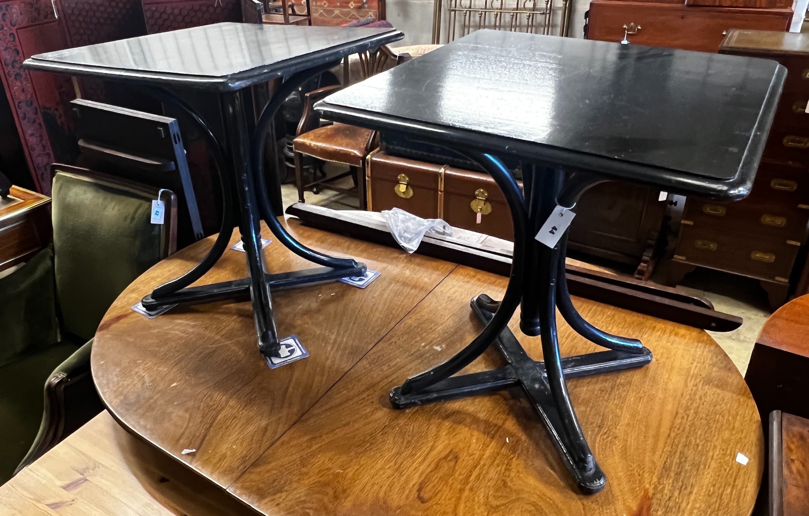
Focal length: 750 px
Q: At what distance from the camera does the ebonised table leg near (533, 322) appear? (in meters) Digits only.
A: 1.56
Q: Between the white plastic bag and the bentwood curved leg near (558, 388), which is further from where the shot was taken?
A: white plastic bag
